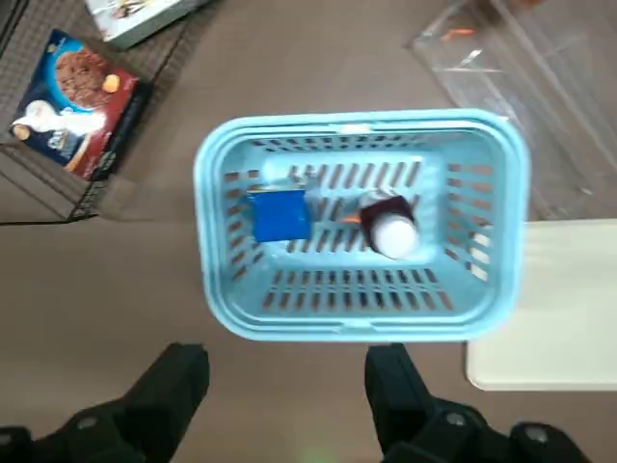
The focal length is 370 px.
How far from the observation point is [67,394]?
0.649 m

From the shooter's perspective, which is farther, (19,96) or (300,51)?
(19,96)

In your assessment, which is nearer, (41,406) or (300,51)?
(300,51)

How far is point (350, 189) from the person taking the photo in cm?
54.0

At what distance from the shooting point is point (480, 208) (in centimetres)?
41.2

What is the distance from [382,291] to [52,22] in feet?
1.924

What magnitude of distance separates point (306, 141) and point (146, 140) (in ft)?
0.899

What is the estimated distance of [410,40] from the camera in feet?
1.629

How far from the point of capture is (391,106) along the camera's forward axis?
1.692 feet

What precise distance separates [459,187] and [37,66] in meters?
0.566

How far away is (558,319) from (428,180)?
0.290 metres

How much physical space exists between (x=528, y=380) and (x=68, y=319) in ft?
2.467

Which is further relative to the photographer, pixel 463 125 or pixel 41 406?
pixel 41 406

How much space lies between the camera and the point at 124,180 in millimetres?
565

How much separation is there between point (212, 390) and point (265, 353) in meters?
0.117

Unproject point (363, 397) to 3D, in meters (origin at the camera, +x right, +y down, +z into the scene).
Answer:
(0.086, 0.266, 0.609)

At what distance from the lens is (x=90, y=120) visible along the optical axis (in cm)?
48.8

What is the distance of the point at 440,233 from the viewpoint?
534 mm

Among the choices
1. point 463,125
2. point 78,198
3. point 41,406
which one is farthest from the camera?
point 41,406

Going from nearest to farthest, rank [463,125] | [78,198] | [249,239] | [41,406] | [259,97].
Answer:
[463,125] < [249,239] < [259,97] < [78,198] < [41,406]

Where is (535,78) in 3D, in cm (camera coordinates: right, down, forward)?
(29.9, -21.0, 49.4)

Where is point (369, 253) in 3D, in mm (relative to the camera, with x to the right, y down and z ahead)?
(87, 26, 556)

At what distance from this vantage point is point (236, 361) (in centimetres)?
61.2
